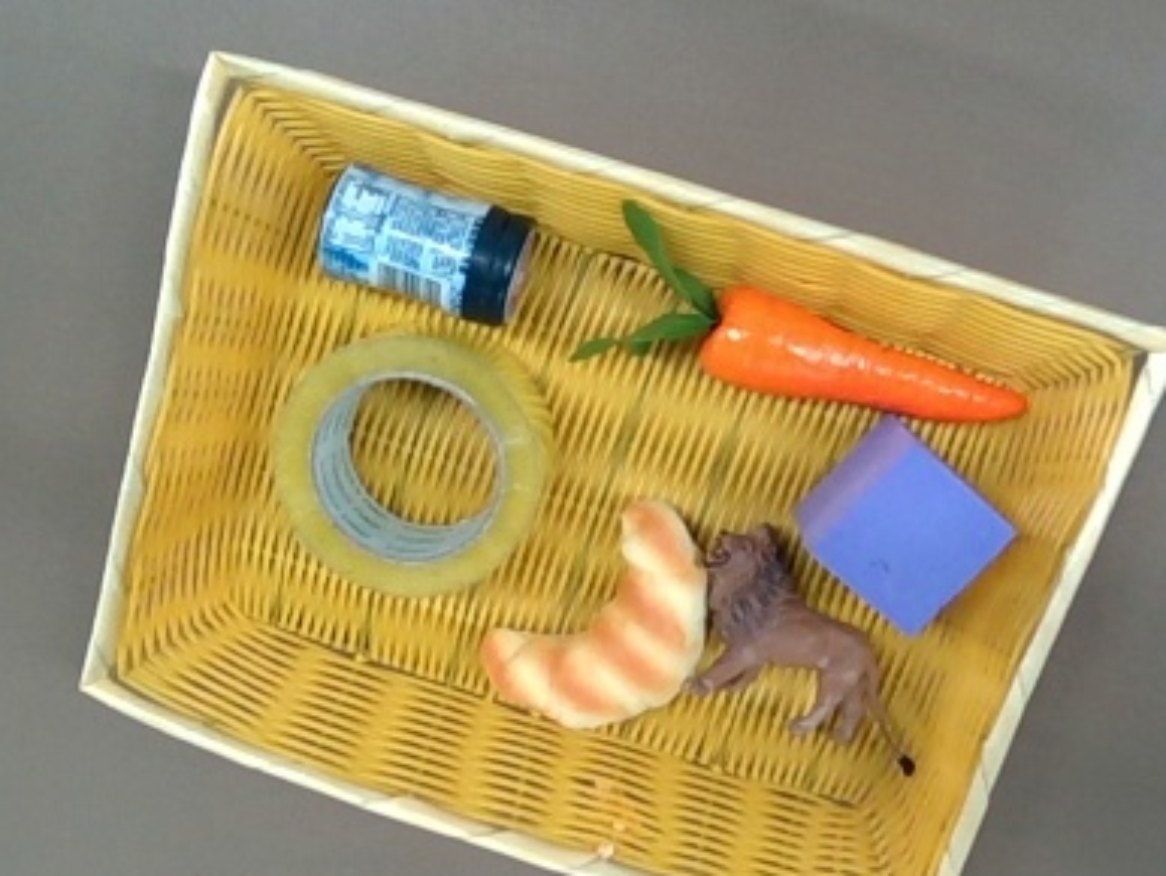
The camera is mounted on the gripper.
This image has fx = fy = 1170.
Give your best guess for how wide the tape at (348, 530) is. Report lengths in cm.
Roughly 11.4 centimetres.
